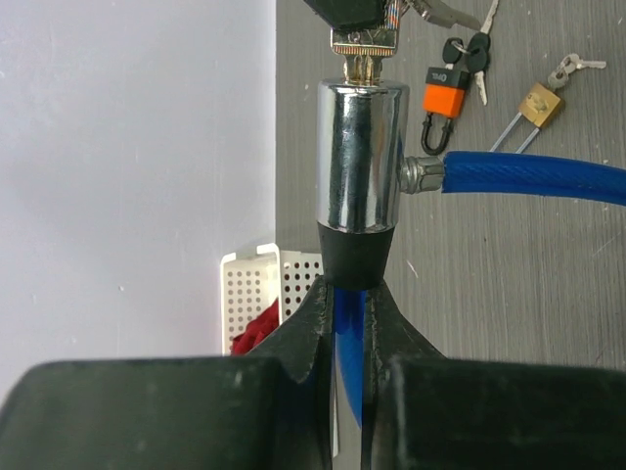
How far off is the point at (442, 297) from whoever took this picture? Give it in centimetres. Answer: 41.3 centimetres.
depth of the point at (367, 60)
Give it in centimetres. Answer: 10.9 centimetres.
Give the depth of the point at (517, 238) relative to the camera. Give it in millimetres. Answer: 343 millimetres.
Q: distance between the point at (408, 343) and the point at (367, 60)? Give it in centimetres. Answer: 7.2 centimetres.
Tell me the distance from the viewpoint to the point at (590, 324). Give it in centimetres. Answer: 29.1 centimetres.
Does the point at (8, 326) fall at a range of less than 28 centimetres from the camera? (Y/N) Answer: N.
